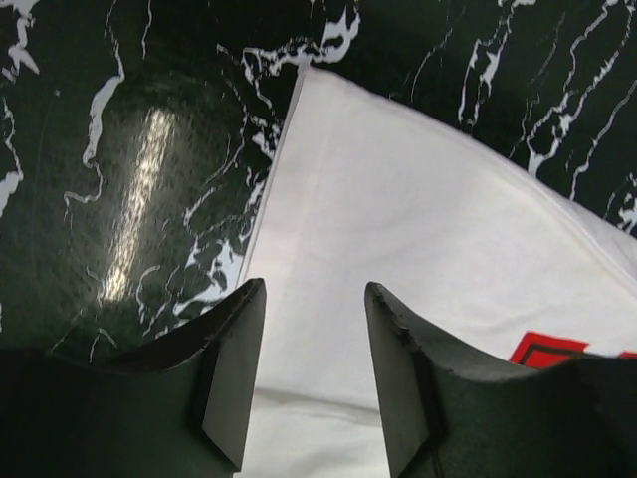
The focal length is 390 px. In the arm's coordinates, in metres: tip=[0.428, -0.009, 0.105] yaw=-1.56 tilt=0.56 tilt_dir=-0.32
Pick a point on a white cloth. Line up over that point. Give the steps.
White cloth: at (383, 196)
Spot straight below the gripper: (287, 226)
Error right in the picture ≈ 0.059 m
Error up in the picture ≈ 0.015 m
Picture right, in the arm's axes = (cos(yaw), sin(yaw)) = (cos(-1.56), sin(-1.56)) = (0.011, -1.000)
Picture up, in the arm's axes = (-sin(yaw), cos(yaw)) = (1.000, 0.011)
Move = error right · picture right + error up · picture up = 0.059 · (0.011, -1.000) + 0.015 · (1.000, 0.011) = (0.016, -0.059) m
Target = tip + move = (0.428, -0.009) + (0.016, -0.059) = (0.444, -0.068) m
Length of the move = √(0.016² + (-0.059)²) = 0.061 m
Lined up already (within 0.02 m)? 0.061 ≥ 0.02, so no
